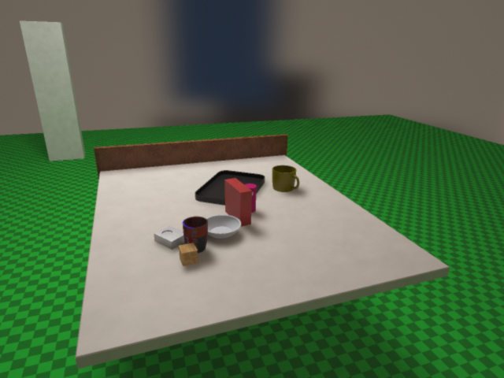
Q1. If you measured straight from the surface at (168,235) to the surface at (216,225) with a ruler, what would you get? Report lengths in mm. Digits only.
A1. 152

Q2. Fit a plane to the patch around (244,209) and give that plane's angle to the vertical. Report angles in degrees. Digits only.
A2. 0

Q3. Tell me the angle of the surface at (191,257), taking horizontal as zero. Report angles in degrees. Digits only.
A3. 90

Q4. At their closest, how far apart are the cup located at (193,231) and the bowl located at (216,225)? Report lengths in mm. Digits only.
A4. 14

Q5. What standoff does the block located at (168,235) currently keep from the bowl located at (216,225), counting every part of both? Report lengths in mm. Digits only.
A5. 44

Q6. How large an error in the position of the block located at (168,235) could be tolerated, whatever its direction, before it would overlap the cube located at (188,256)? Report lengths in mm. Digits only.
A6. 49

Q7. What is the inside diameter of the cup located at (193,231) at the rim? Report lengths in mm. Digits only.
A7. 59

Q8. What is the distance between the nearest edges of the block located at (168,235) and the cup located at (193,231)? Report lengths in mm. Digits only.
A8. 18

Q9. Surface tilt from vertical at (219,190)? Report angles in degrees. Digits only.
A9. 90

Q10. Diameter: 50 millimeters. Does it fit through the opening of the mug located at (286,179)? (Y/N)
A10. Y

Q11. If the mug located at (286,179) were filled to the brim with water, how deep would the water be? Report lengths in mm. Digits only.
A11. 75

